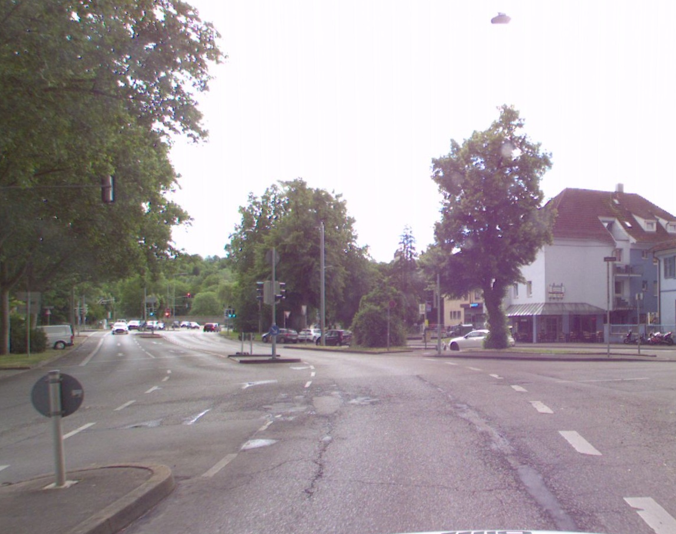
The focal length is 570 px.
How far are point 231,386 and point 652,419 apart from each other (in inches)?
438

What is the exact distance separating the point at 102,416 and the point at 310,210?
188 feet

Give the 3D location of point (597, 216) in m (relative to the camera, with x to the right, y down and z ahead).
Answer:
(23.55, -4.69, 48.53)

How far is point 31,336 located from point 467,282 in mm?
28746

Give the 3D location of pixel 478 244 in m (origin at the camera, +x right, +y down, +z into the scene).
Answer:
(6.94, -1.09, 27.19)

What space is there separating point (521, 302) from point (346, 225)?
37.4 metres

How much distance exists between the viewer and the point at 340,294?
235 ft

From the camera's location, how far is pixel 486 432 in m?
7.53

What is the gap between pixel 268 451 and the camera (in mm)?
7373

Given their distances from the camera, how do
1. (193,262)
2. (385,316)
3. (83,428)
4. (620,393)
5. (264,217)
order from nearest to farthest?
(83,428) → (620,393) → (385,316) → (193,262) → (264,217)

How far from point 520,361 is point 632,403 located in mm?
12526

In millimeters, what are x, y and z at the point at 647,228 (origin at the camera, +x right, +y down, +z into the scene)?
(28241, -3673, 47699)

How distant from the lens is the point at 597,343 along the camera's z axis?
3910 centimetres

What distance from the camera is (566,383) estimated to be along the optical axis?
1298 centimetres

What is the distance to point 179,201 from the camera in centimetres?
5220

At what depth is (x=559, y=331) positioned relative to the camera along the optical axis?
159 ft

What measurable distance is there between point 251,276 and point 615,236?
1610 inches

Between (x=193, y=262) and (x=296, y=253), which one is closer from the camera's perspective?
(x=193, y=262)

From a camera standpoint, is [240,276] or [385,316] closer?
[385,316]

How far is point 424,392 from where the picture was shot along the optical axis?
12.3 m

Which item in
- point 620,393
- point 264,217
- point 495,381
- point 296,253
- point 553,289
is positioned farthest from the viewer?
point 264,217

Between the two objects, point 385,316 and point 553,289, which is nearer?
point 385,316

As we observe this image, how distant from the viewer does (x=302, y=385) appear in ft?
50.1
